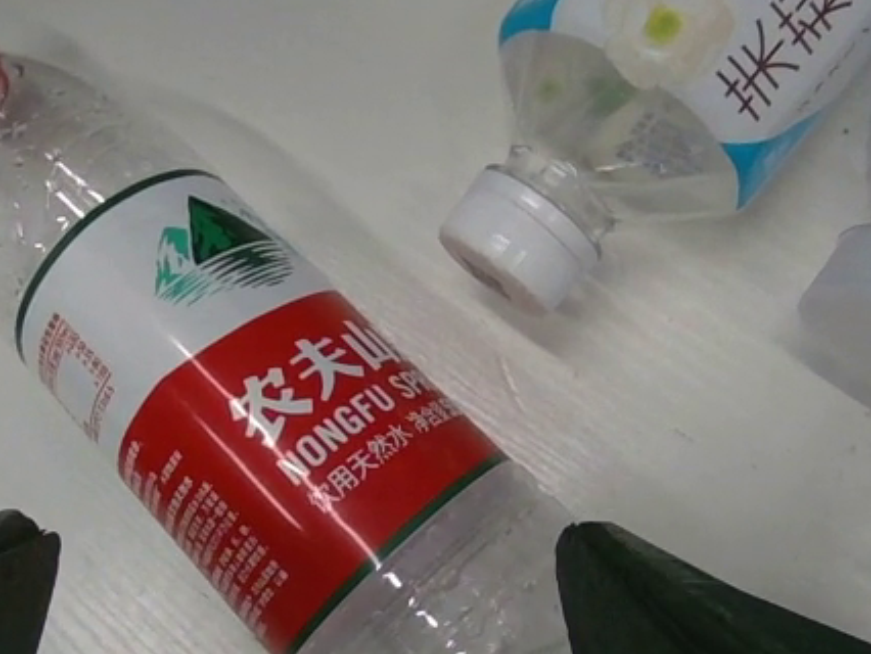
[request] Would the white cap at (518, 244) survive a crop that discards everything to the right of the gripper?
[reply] no
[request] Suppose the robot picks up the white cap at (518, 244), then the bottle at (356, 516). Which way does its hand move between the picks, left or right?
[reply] left
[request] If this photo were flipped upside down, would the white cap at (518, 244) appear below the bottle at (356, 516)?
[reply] yes
